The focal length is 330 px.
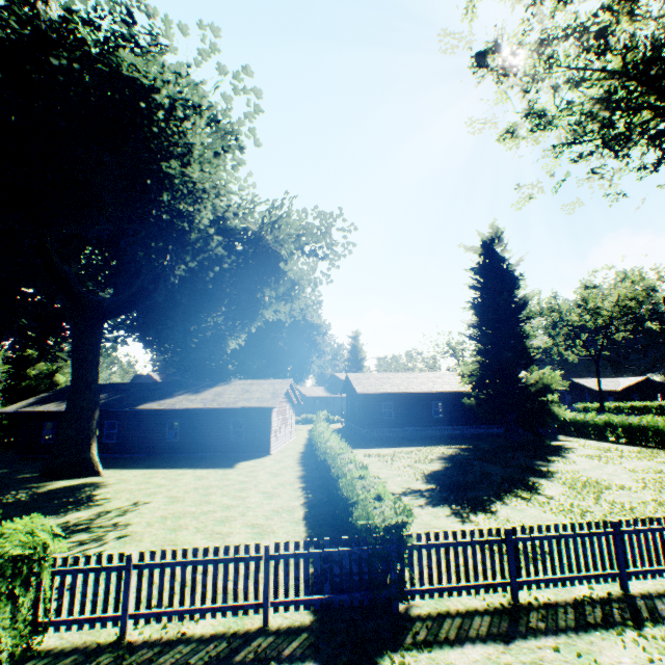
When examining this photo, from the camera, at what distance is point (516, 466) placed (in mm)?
19406

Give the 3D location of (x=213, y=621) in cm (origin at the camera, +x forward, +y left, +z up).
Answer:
(636, 228, -553)

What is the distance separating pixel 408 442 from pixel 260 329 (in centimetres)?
2139

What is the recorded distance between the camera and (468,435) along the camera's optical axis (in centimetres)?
3288

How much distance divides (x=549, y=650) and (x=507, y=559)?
1.62m

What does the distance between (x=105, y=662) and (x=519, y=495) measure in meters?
14.2

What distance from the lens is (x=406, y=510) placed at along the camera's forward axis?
22.9 feet

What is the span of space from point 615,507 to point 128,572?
15448 millimetres

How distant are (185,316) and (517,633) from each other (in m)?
20.6

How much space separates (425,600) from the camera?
22.7ft

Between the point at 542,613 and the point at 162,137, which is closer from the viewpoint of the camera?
the point at 542,613

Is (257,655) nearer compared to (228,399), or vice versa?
(257,655)

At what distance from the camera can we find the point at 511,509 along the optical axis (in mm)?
12164

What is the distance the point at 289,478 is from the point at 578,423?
29.5 meters

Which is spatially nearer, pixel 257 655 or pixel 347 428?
pixel 257 655

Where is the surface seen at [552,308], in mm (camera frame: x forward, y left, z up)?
(48438, -32014, 3557)

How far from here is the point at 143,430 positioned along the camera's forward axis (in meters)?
25.5

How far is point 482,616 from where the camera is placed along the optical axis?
6355 millimetres

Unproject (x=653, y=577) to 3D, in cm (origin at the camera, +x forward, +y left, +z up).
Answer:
(724, -698, -533)

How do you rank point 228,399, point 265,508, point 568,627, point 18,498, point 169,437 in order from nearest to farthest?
point 568,627 < point 265,508 < point 18,498 < point 228,399 < point 169,437

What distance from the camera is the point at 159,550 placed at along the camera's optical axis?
9445mm

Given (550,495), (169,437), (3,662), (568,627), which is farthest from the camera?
(169,437)

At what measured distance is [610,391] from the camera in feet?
209
